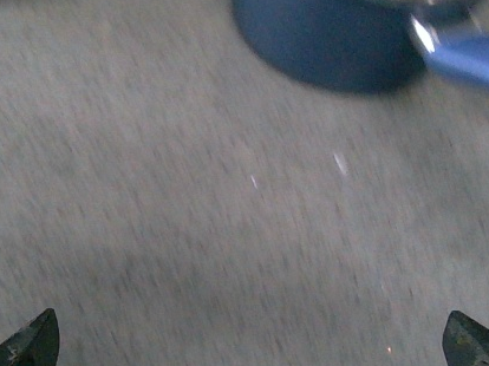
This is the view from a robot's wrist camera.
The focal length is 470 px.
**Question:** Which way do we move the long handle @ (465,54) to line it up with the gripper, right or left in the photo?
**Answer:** left

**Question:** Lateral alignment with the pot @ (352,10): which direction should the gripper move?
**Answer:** right

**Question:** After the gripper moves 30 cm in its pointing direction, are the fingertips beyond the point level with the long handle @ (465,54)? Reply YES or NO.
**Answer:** YES.

